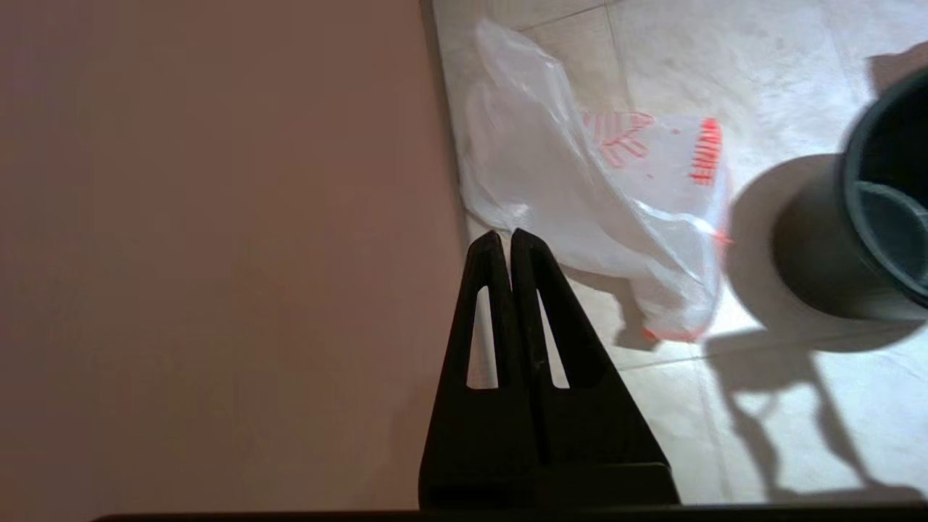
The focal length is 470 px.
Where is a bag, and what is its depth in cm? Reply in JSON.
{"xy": [607, 180], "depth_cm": 54.4}
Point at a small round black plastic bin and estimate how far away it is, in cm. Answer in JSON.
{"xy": [852, 223], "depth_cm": 39.6}
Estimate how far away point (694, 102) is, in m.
0.752
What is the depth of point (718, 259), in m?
0.558
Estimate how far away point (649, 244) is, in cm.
52.0
